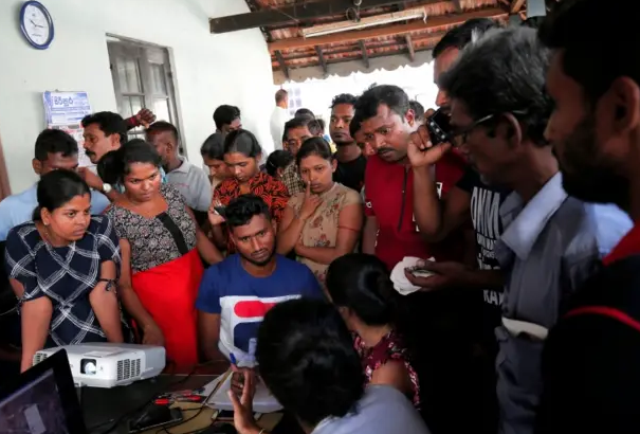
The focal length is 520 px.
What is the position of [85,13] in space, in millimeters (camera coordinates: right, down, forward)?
(-1793, -1554, 3962)

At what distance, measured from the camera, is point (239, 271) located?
2140 millimetres

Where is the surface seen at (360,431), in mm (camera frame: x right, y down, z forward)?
(88, 468, 1136)

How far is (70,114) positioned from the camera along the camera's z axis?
3666 millimetres

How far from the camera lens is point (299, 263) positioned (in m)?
2.27

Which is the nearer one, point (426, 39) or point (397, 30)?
point (397, 30)

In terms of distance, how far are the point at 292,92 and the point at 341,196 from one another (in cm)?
943

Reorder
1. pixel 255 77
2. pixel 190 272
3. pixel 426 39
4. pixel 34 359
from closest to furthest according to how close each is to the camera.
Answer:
pixel 34 359 < pixel 190 272 < pixel 255 77 < pixel 426 39

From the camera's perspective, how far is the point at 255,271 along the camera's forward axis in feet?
7.02

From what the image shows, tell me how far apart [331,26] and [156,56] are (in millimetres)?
3262

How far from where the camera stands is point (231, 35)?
23.7 ft

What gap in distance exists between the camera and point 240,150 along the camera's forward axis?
2.65 meters

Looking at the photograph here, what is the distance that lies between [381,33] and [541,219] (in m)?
8.15

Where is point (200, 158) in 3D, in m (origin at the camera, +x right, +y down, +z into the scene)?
(-1.32, -0.65, 5.72)

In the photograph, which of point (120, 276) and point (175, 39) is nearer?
point (120, 276)

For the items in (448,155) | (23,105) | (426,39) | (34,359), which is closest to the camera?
(34,359)

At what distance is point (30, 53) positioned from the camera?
3.37 meters

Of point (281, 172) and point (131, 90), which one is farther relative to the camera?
point (131, 90)

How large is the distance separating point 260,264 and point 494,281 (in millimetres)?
976

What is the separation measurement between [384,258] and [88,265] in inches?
44.6

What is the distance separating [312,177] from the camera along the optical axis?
245cm

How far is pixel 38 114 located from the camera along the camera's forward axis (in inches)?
133

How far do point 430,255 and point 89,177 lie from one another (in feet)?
6.43
